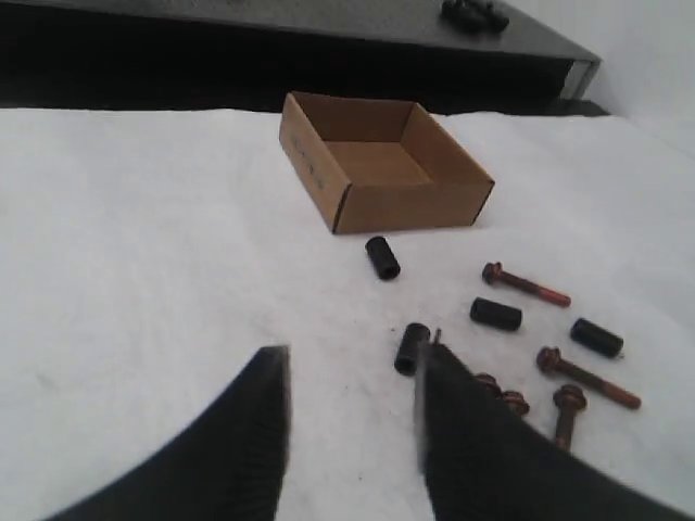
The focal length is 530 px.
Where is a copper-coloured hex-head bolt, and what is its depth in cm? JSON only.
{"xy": [517, 398], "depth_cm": 32.8}
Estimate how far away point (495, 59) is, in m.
0.750
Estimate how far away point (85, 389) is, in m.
0.278
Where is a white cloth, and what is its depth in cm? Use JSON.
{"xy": [167, 246], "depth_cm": 37.4}
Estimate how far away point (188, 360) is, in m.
0.306
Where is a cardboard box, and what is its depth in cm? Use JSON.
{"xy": [380, 168], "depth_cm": 53.3}
